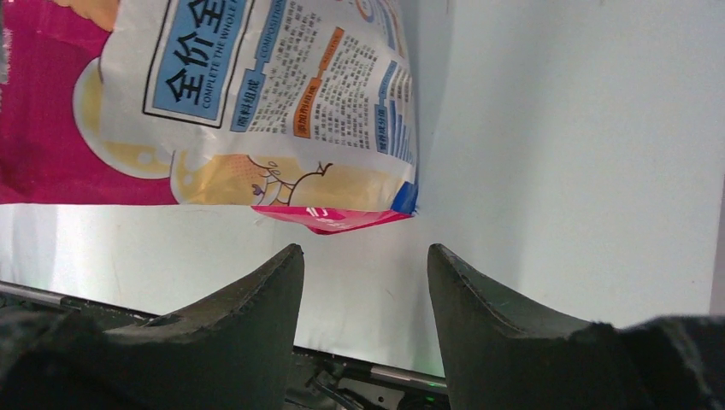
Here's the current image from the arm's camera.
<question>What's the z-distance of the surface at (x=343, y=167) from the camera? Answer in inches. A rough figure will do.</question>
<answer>9 inches</answer>
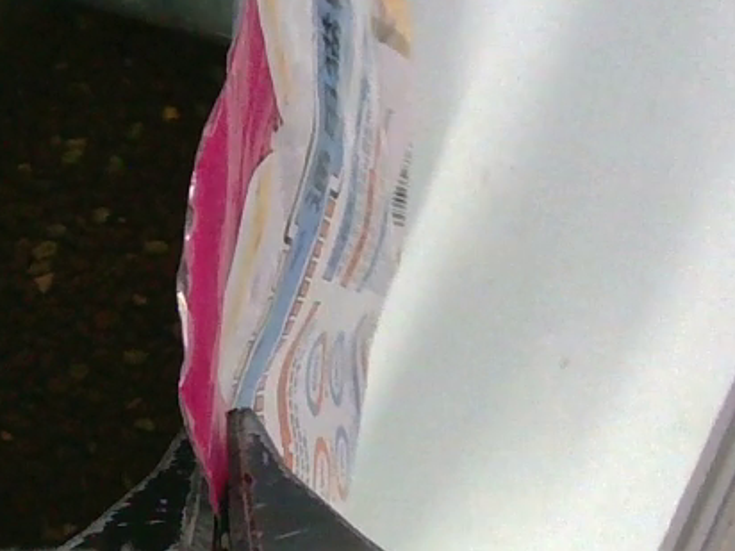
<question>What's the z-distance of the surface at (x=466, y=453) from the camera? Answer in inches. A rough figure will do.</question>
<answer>18 inches</answer>
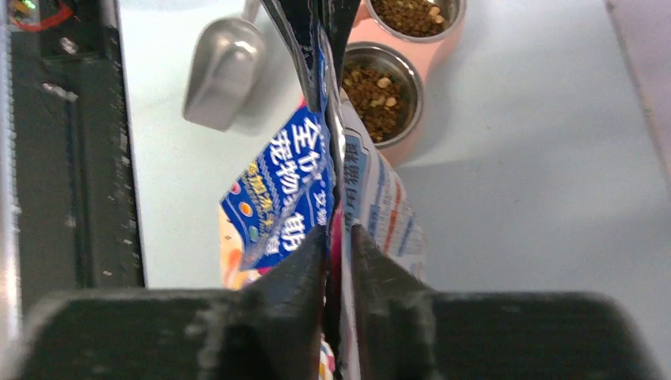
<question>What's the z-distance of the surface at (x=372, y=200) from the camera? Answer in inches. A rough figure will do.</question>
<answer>8 inches</answer>
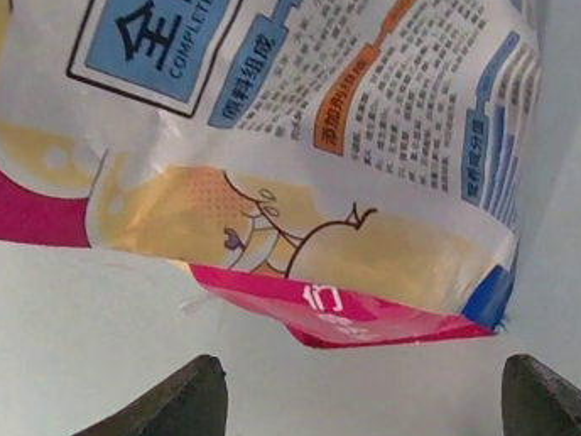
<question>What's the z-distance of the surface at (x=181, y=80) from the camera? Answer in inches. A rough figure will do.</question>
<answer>7 inches</answer>
